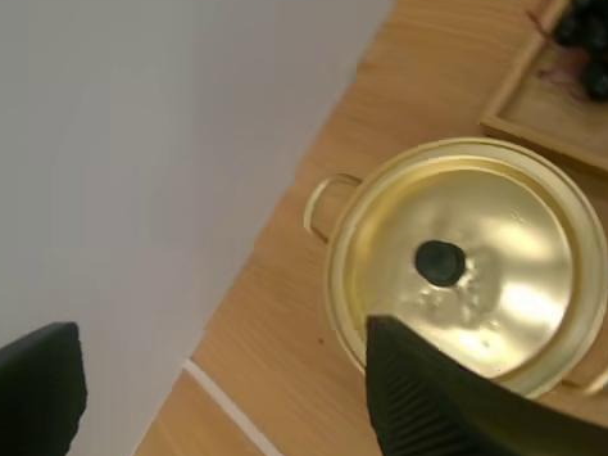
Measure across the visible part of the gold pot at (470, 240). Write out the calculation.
Actual size ≈ 16.9 cm
Opposite edges: (329, 317), (606, 245)
Apparent size = √((606 − 329)² + (317 − 245)²) = 286 px
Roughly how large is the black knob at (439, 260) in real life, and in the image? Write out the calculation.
Actual size ≈ 2.6 cm
Opposite edges: (439, 240), (439, 285)
Apparent size = 285 − 240 = 45 px
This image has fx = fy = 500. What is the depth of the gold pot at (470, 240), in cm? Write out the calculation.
Distance from the camera = focal length × actual size ÷ apparent size = 500 × 16.9 ÷ 286 = 29.5 cm
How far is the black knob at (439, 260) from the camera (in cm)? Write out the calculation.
Distance from the camera = focal length × actual size ÷ apparent size = 500 × 2.6 ÷ 45 = 28.9 cm
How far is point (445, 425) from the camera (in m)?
0.07
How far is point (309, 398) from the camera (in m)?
0.42
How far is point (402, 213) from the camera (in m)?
0.34
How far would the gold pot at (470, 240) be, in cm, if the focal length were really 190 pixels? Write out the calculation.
Distance from the camera = focal length × actual size ÷ apparent size = 190 × 16.9 ÷ 286 = 11.2 cm
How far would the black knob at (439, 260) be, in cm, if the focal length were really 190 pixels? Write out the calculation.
Distance from the camera = focal length × actual size ÷ apparent size = 190 × 2.6 ÷ 45 = 11.0 cm
